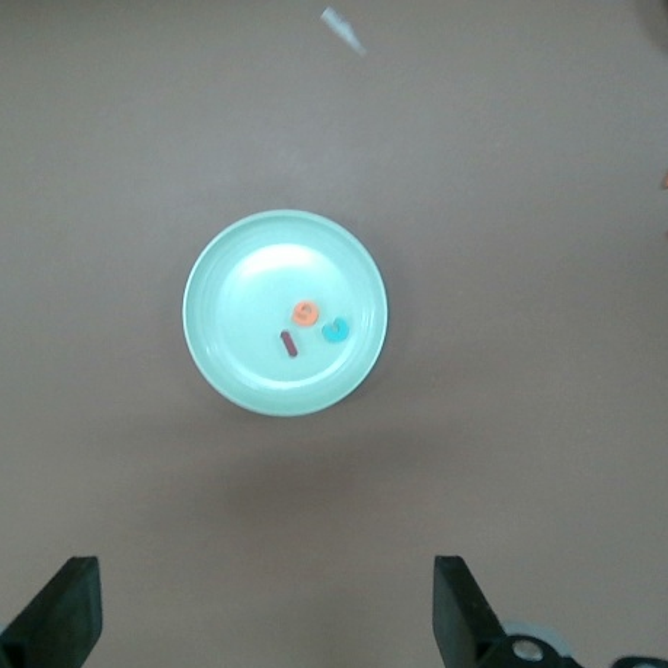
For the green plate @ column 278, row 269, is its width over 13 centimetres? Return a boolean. True
